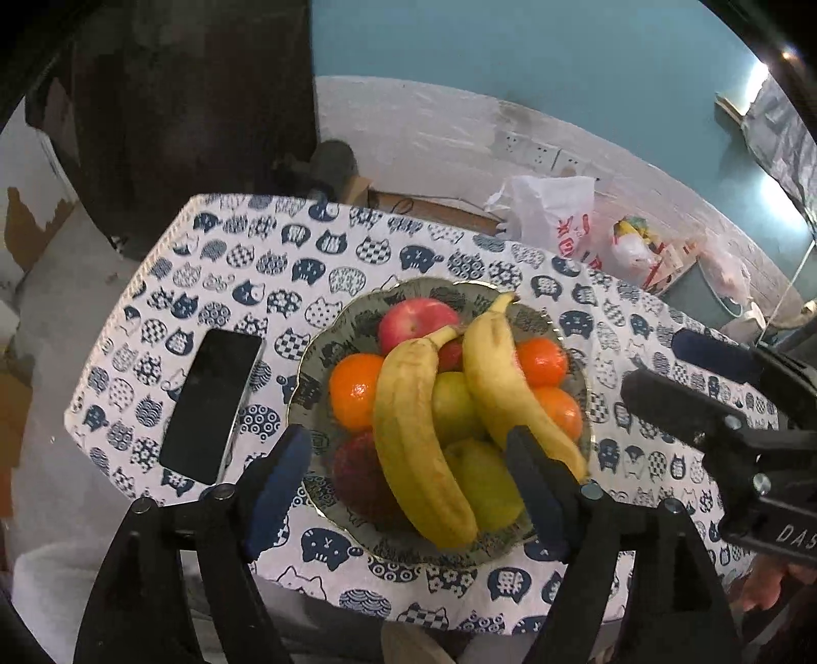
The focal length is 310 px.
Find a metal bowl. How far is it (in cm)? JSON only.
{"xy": [353, 333], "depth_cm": 28.1}
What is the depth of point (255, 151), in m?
0.542
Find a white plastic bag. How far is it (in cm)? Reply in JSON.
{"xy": [546, 213], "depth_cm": 63.1}
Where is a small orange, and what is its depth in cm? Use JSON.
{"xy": [353, 381], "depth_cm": 22.6}
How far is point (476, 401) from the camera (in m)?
0.193
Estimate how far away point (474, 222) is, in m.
0.907
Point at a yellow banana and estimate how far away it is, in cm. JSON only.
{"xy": [421, 480], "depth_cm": 15.4}
